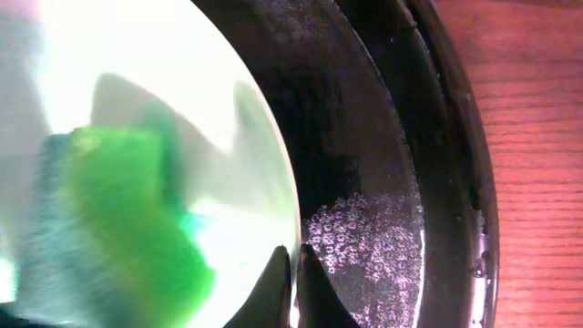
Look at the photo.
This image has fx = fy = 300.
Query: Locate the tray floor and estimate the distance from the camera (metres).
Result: x=364, y=238, 0.117 meters
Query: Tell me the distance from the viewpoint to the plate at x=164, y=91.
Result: 0.104 meters
